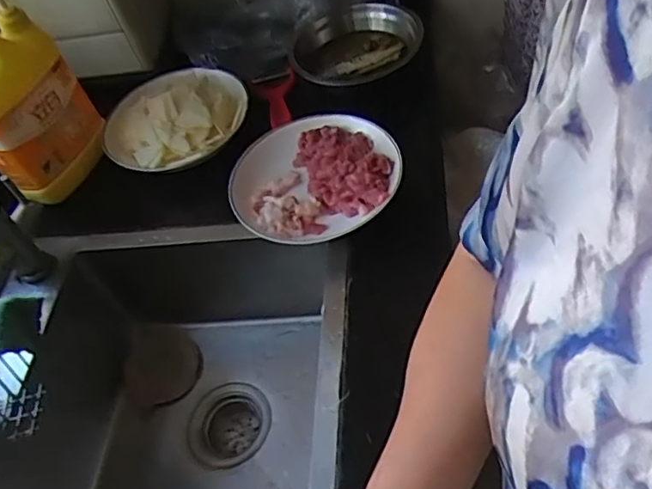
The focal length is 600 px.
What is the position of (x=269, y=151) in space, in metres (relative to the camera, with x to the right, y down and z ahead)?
(-0.070, -0.114, 0.741)

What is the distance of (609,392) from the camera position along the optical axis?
24.4cm

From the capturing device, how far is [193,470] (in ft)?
2.374

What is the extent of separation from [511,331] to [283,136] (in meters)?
0.512

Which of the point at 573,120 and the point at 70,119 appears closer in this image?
the point at 573,120

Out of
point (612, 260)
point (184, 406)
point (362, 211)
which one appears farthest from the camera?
point (184, 406)

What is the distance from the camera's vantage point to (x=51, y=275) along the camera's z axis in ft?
2.480

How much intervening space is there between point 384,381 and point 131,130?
48.1 centimetres

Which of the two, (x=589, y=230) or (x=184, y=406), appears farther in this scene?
(x=184, y=406)

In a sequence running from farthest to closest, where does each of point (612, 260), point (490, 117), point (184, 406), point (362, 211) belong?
1. point (490, 117)
2. point (184, 406)
3. point (362, 211)
4. point (612, 260)

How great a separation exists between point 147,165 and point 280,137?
0.569ft

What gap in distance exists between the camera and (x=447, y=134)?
0.882 meters

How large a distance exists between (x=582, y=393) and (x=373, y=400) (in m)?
0.318

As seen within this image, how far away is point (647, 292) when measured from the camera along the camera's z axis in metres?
0.231

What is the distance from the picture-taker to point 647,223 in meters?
0.227

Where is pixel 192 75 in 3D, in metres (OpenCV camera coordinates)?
(-0.186, -0.237, 0.848)

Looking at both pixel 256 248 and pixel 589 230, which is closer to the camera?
pixel 589 230

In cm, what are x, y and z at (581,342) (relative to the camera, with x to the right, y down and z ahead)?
(11.1, 4.3, 25.5)

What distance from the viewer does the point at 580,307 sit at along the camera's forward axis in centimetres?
25.8

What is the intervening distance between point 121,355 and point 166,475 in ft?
0.587

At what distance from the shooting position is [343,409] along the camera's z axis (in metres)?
0.548

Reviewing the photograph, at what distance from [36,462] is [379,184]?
0.529 metres

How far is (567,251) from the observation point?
274mm
